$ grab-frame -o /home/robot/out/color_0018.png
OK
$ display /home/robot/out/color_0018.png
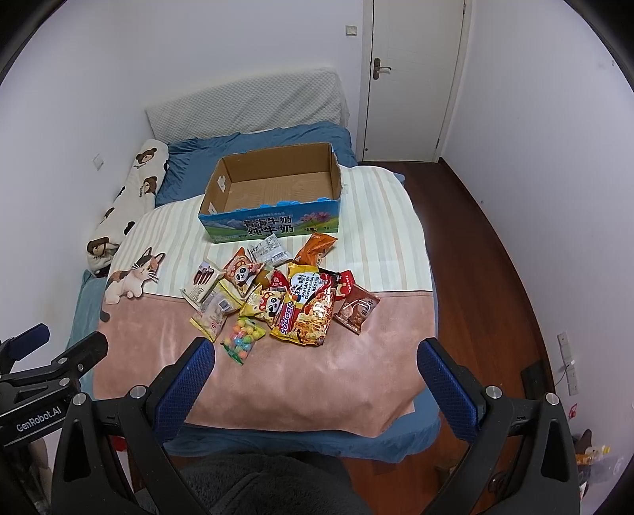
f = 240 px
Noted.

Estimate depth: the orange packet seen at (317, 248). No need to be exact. About 0.5 m from the camera.
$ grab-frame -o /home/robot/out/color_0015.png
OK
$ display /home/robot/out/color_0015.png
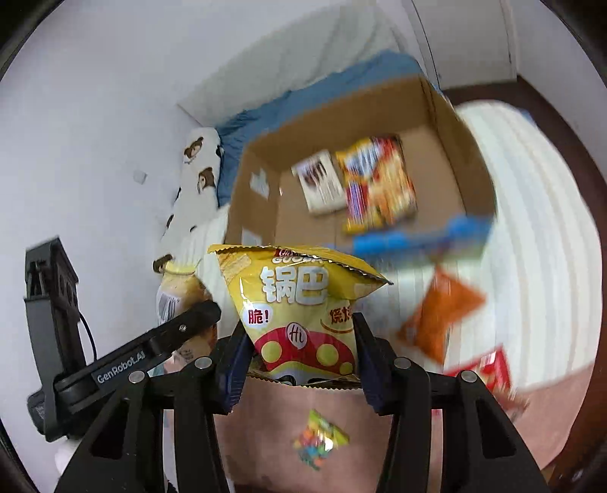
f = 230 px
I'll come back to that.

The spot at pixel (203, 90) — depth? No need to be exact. Maybe 1.2 m.
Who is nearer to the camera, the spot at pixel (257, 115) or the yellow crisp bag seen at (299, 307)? The yellow crisp bag seen at (299, 307) is nearer.
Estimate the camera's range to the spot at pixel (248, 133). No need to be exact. Roughly 1.3 m.
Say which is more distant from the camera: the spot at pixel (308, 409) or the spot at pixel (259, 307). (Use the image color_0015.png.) The spot at pixel (308, 409) is deeper.
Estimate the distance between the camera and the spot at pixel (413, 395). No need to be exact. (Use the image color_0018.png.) Roughly 0.4 m.
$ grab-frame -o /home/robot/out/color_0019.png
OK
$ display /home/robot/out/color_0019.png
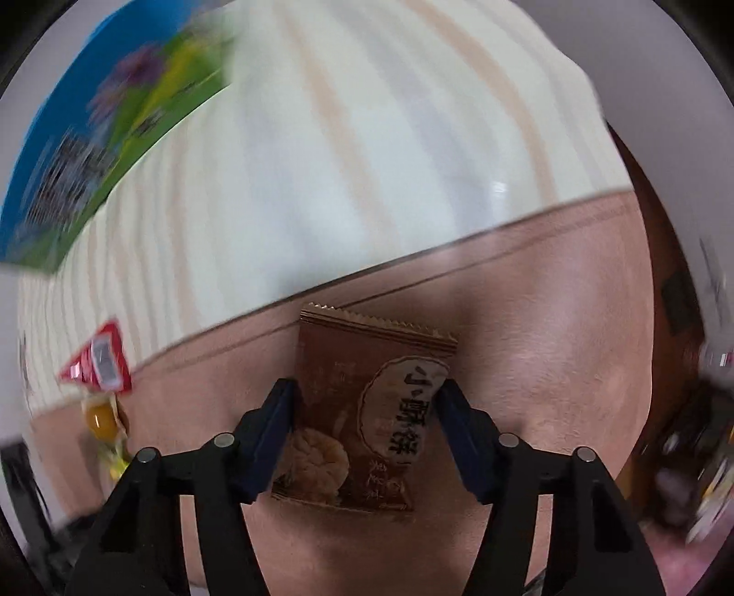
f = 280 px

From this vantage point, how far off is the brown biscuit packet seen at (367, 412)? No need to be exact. That's 0.1 m.
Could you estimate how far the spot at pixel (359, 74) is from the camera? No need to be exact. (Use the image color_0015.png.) About 1.0 m from the camera.
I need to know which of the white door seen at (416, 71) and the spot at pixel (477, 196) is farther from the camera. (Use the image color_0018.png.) The spot at pixel (477, 196), it's more distant.
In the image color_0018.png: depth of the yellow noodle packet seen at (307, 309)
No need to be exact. Estimated at 0.5 m.
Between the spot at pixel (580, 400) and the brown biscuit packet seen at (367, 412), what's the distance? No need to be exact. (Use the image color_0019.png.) About 0.1 m.
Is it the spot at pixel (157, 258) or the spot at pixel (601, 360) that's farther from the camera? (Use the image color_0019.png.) The spot at pixel (157, 258) is farther.
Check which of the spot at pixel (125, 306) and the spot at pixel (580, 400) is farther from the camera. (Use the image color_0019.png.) The spot at pixel (125, 306) is further away.
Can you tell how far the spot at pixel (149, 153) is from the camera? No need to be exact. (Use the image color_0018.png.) Roughly 1.3 m.
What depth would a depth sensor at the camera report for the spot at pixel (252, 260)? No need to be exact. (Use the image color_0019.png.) Roughly 0.1 m.
